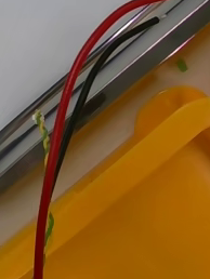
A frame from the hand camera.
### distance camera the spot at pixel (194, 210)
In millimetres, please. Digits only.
297

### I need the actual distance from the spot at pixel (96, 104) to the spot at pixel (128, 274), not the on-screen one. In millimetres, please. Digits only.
134

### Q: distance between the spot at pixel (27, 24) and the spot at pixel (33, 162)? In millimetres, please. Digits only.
82

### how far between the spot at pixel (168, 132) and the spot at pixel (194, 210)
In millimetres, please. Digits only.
105

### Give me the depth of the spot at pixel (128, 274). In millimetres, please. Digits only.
307

